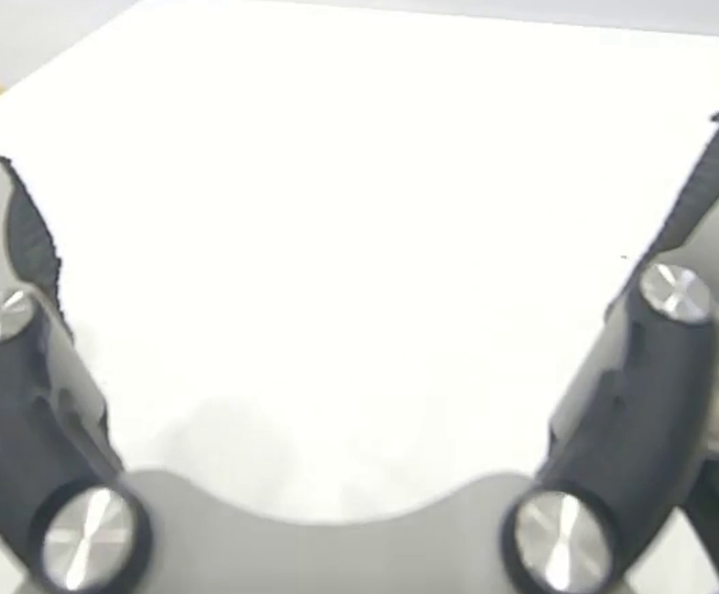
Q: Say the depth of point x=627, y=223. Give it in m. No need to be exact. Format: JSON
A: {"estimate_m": 0.34}
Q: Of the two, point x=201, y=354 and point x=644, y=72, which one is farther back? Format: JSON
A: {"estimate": "point x=644, y=72"}
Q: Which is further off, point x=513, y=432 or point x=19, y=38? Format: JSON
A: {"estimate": "point x=19, y=38"}
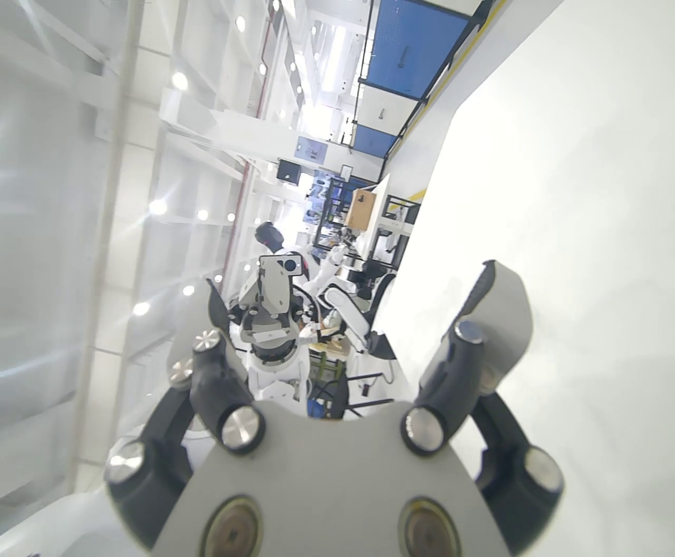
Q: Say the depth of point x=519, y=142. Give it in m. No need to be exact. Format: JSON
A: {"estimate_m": 0.31}
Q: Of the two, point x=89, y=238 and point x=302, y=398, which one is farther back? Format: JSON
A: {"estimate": "point x=89, y=238"}
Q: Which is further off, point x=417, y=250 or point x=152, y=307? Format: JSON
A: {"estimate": "point x=152, y=307"}
